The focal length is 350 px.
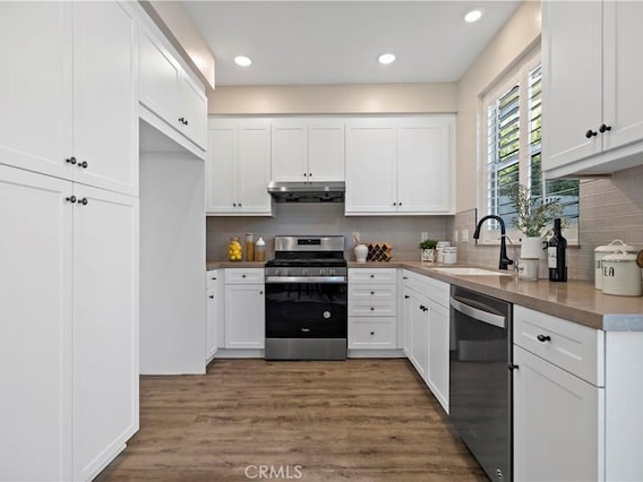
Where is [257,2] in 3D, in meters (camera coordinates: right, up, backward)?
(-0.43, 1.61, -2.40)

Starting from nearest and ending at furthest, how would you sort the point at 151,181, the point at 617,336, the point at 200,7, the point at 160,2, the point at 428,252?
1. the point at 617,336
2. the point at 160,2
3. the point at 200,7
4. the point at 151,181
5. the point at 428,252

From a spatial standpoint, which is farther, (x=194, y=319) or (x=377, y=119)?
(x=377, y=119)

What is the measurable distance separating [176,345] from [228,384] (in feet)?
1.91

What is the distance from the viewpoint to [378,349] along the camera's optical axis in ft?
11.1

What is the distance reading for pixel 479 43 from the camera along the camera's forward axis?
9.39 feet

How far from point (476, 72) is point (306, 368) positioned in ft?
9.94

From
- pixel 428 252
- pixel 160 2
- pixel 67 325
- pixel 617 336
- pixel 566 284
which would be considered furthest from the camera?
pixel 428 252

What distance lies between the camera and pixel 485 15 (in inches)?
98.6

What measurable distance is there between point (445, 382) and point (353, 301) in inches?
54.0

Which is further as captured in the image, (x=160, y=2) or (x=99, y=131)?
(x=160, y=2)

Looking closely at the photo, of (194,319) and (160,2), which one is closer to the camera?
(160,2)

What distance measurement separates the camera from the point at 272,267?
3357 millimetres

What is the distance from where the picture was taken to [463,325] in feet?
5.95

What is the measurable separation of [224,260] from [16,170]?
283 cm

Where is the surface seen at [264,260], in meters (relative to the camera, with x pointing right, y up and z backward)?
(-0.63, -0.22, -3.88)

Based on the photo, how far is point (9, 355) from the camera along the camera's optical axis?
3.75 feet

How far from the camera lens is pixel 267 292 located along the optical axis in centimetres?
336

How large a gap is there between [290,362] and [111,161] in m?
2.33

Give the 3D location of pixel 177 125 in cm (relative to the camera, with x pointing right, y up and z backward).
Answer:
(-97, 78, -238)

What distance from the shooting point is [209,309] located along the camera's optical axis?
10.4 feet

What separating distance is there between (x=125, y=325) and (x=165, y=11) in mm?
1828

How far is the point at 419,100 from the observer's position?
358 cm
